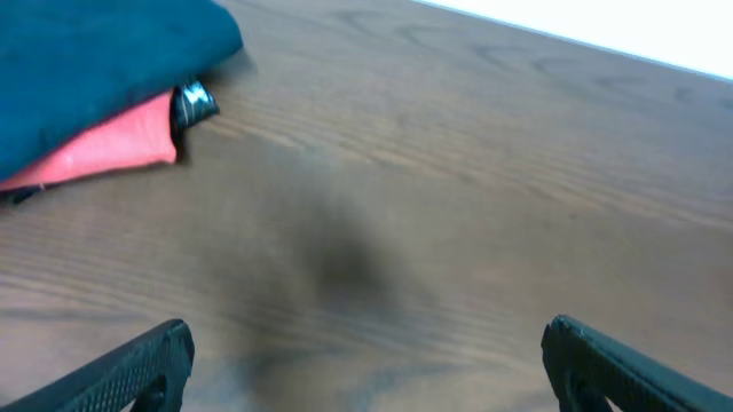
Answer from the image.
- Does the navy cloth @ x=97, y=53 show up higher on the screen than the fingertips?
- Yes
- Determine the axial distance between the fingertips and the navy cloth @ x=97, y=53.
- 0.231 m
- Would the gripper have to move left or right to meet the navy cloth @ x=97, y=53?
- Left
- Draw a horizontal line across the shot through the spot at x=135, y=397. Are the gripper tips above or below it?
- Above
